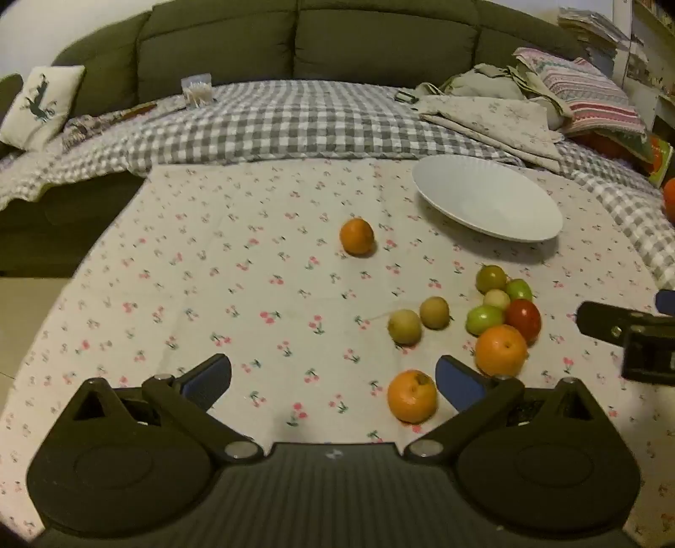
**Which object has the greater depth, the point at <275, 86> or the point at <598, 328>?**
the point at <275, 86>

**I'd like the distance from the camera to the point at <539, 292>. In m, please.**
roughly 0.285 m

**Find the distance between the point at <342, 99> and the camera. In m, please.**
roughly 0.585 m

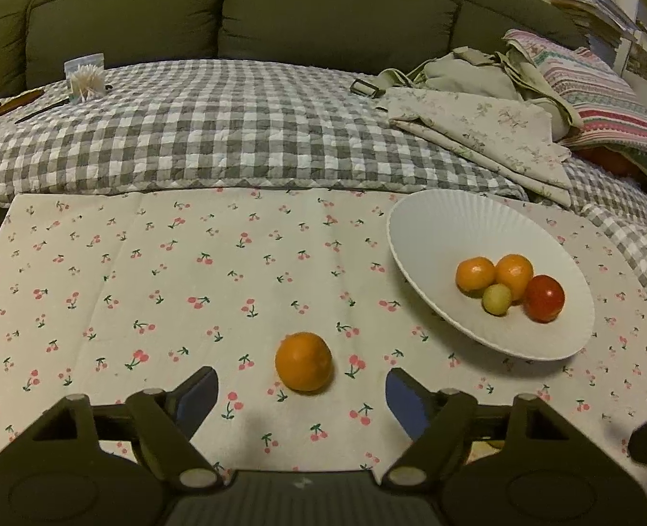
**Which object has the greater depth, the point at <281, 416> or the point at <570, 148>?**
the point at <570, 148>

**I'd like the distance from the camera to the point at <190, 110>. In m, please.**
roughly 0.391 m

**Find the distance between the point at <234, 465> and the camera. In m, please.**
roughly 0.175 m

